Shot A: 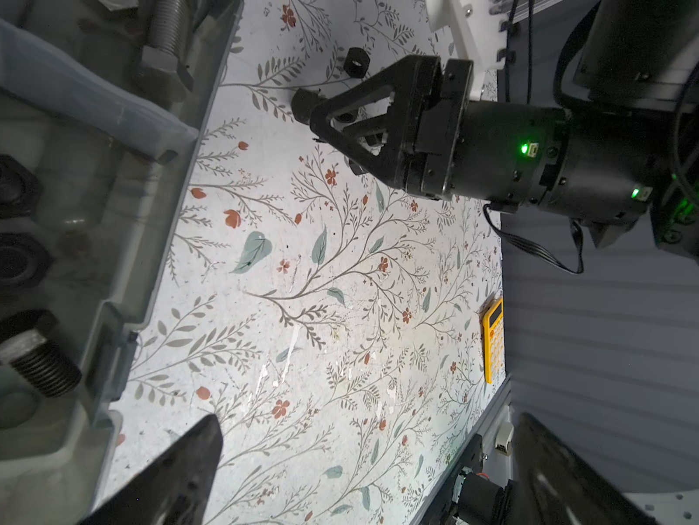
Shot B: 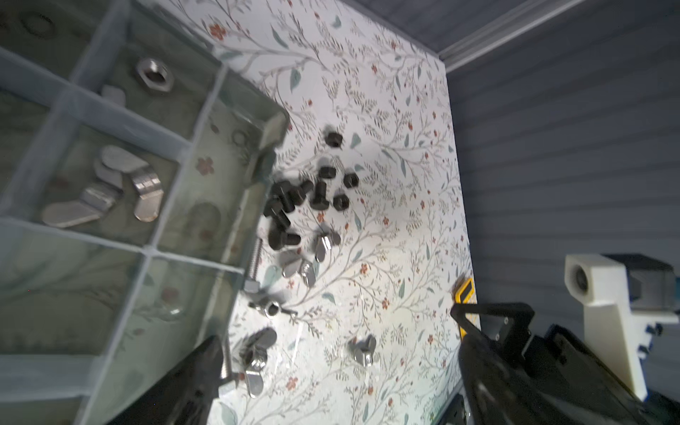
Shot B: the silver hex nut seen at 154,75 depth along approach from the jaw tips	16.5 cm
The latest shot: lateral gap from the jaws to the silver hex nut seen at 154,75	15.2 cm to the left
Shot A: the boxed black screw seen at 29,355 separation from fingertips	13.7 cm
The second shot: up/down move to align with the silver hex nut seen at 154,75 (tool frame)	9.4 cm up
